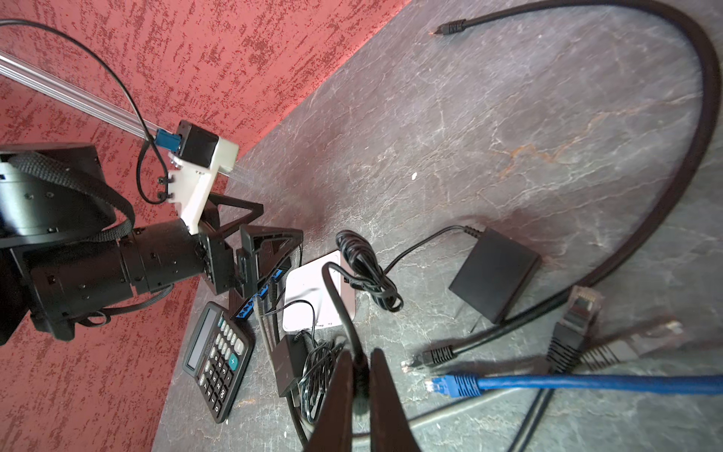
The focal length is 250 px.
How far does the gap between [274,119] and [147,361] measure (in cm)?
63.2

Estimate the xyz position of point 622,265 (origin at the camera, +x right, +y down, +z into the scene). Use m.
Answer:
(0.149, 0.024, 0.142)

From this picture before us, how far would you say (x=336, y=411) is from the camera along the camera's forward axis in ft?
0.213

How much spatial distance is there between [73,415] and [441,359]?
77.1 centimetres

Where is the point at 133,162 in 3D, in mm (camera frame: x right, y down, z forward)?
(-593, -141, 672)

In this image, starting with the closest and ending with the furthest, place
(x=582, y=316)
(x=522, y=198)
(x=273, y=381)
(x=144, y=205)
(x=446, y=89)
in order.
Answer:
(x=582, y=316) < (x=522, y=198) < (x=446, y=89) < (x=273, y=381) < (x=144, y=205)

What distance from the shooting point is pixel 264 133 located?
70.1 centimetres

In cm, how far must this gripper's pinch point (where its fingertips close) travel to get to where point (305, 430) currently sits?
23.3

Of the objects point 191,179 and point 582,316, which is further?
point 191,179

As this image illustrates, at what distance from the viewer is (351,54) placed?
1.574ft

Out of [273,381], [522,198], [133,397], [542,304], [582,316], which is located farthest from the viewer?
[133,397]

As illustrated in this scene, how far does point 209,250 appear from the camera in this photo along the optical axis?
0.231 meters

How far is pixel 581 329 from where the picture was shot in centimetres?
13.3

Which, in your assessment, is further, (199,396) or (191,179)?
(199,396)

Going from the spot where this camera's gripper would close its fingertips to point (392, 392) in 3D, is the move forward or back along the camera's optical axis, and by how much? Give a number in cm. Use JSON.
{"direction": "back", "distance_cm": 2.2}

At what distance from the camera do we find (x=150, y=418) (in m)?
0.594

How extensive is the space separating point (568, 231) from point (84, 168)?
0.340 meters

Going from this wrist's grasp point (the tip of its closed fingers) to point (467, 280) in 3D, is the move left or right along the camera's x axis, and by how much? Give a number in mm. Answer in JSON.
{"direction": "right", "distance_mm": 79}

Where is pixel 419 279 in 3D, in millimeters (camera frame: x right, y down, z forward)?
(56, 50, 226)

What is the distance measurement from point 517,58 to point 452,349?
23.8cm

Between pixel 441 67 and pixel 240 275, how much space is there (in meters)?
0.301

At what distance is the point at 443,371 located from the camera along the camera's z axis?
190 millimetres

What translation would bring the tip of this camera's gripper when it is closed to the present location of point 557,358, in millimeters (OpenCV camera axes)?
(110, 21, 45)

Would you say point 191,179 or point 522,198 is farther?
point 191,179

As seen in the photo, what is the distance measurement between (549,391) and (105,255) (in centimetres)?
32.6

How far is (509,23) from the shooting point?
0.792 ft

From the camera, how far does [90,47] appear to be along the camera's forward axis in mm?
507
